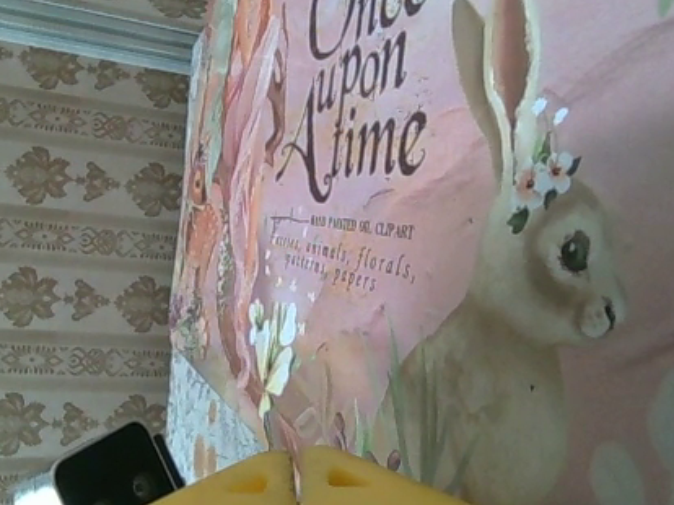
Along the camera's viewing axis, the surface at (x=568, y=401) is 7.5cm out.
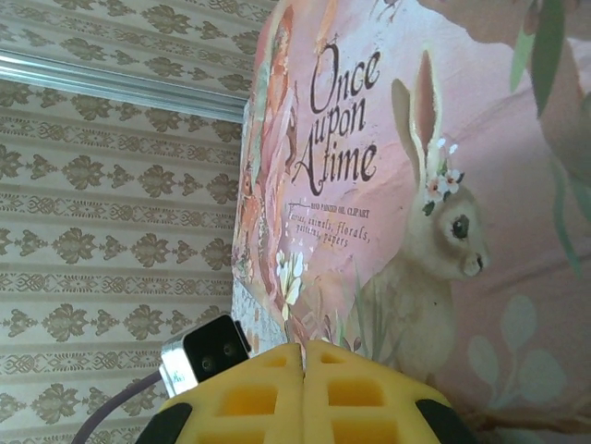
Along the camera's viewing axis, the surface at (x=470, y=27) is 7.5cm out.
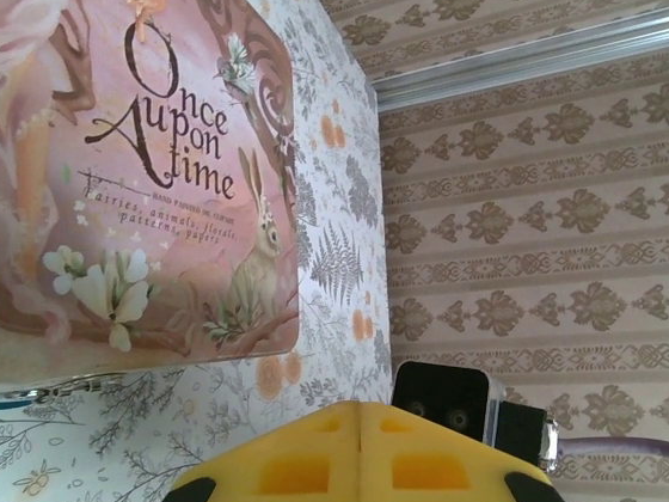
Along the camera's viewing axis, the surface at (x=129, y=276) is 14.9cm out.
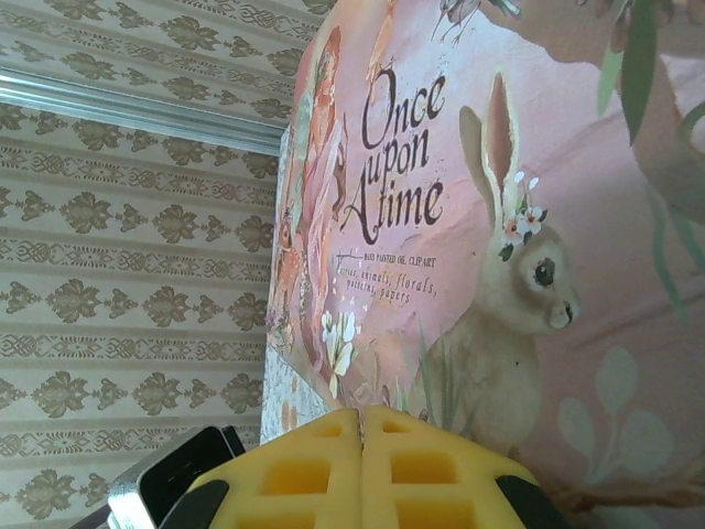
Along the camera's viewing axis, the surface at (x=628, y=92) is 6.5cm out.
